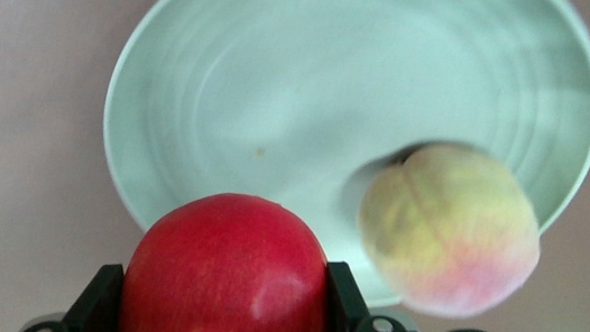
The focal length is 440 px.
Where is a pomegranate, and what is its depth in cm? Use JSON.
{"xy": [224, 298], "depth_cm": 12.1}
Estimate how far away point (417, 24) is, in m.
0.188
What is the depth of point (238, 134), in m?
0.231
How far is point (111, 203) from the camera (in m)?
0.276
